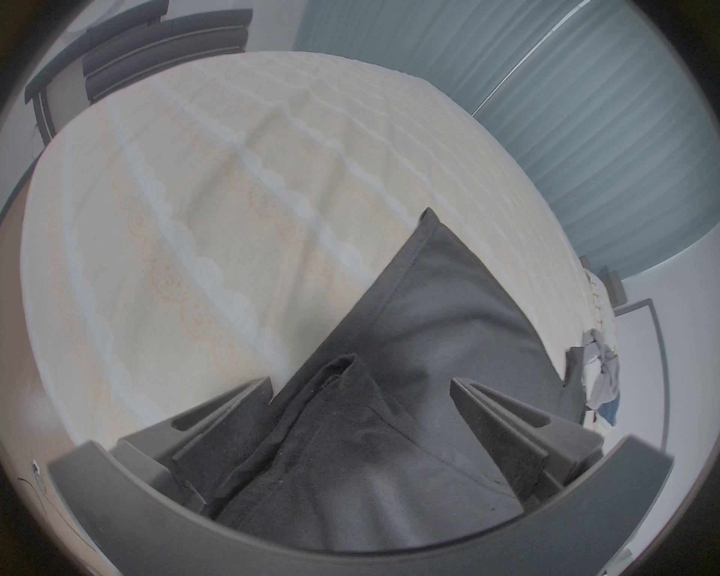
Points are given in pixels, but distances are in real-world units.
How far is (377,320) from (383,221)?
0.083 meters

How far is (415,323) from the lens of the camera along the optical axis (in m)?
0.130

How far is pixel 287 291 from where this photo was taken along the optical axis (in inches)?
4.26

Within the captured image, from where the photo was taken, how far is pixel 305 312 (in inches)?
4.29

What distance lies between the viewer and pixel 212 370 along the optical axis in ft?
0.262

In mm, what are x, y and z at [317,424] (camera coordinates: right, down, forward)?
(-21, 71, 88)

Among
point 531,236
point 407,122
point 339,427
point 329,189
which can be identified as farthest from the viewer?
point 531,236

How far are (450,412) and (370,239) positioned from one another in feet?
0.464

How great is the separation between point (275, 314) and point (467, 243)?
0.675 ft

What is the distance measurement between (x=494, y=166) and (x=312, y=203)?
553mm

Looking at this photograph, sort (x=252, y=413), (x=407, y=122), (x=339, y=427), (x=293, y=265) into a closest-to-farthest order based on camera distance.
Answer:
1. (x=252, y=413)
2. (x=339, y=427)
3. (x=293, y=265)
4. (x=407, y=122)

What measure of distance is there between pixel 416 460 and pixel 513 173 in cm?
84.2

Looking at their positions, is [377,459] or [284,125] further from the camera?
[284,125]

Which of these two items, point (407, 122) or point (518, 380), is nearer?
point (518, 380)

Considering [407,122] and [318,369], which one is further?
[407,122]

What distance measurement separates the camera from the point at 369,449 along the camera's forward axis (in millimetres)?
91

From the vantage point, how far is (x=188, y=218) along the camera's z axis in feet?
0.310

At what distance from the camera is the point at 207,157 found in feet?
0.361

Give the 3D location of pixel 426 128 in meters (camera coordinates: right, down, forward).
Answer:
(0.128, -0.302, 0.293)

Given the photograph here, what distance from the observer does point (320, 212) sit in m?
0.134

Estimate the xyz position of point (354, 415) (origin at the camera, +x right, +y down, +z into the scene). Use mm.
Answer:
(-2, 71, 96)

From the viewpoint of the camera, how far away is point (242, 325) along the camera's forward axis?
0.093 m

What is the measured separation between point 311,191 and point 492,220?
0.887 feet
